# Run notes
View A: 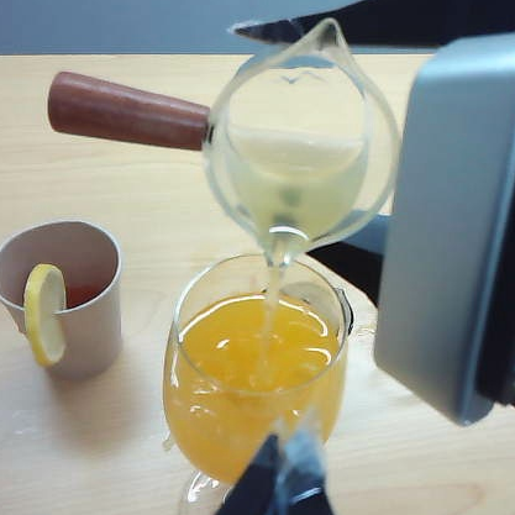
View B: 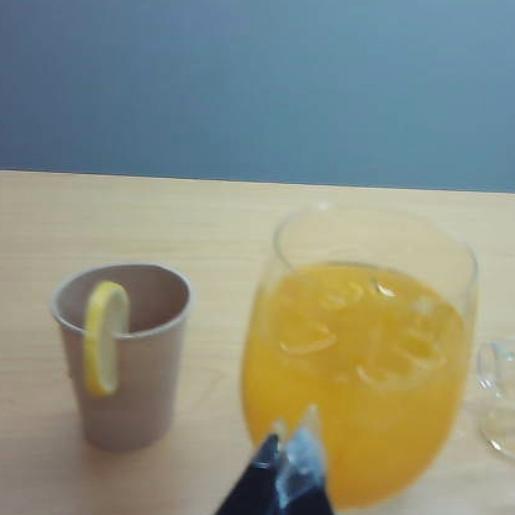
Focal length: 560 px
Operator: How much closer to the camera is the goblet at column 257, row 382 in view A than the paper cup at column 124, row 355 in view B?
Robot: 68 mm.
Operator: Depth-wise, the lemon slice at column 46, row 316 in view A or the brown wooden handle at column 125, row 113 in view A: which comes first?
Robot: The brown wooden handle.
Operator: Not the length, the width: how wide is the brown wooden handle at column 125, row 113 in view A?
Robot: ~16 mm.
